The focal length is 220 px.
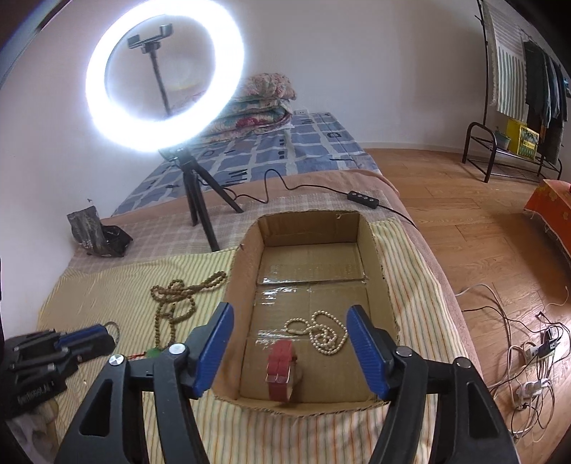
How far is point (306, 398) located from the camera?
18.3 centimetres

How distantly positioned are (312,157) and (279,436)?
0.713 m

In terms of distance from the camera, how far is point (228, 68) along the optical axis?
0.242 meters

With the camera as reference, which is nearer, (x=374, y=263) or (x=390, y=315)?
(x=390, y=315)

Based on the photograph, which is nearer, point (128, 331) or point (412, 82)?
point (128, 331)

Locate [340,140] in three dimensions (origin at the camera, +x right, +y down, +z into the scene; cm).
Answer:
(22.7, -38.4, 84.5)

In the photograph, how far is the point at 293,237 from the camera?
14.00 inches

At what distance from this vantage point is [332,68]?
3.913ft

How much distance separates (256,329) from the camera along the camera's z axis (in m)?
0.259

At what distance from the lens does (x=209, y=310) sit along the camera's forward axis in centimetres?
29.4

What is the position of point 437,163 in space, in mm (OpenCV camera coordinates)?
(1105, -527, 1287)

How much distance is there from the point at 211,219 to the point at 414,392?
1.615 feet

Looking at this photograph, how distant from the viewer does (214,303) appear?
0.303 metres

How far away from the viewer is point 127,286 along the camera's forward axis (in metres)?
0.355

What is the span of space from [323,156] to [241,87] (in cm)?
58.9

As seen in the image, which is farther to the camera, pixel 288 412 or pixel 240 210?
pixel 240 210

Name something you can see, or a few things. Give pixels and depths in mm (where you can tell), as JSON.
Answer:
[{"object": "cardboard box", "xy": [375, 265], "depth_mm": 249}, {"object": "pearl necklace", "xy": [324, 332]}, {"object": "red-strapped watch", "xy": [281, 372], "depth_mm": 164}]

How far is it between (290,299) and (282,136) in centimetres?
86.1
